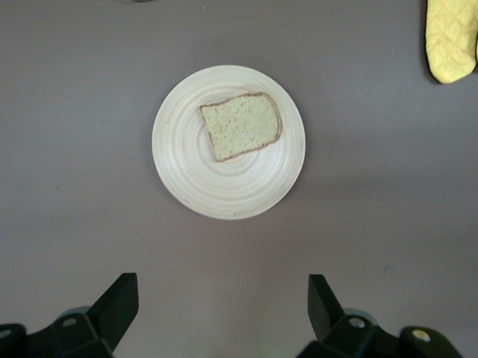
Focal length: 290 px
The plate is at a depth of 24.1 inches.
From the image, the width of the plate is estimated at 12.1 inches.
